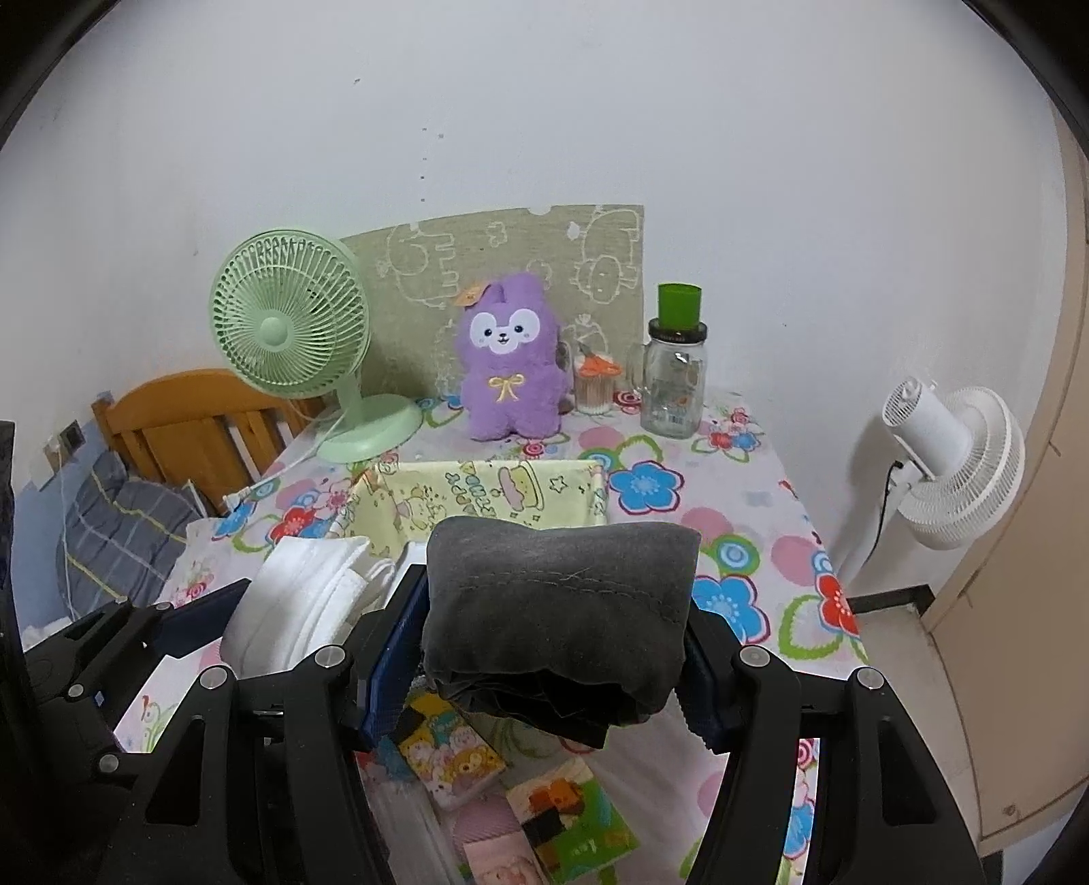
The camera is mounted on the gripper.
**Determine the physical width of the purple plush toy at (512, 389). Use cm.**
12.0 cm

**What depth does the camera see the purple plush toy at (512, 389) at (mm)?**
506 mm

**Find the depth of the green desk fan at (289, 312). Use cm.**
36.7 cm

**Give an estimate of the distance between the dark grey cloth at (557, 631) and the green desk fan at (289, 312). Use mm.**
441 mm

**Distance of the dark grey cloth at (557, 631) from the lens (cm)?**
8.1 cm

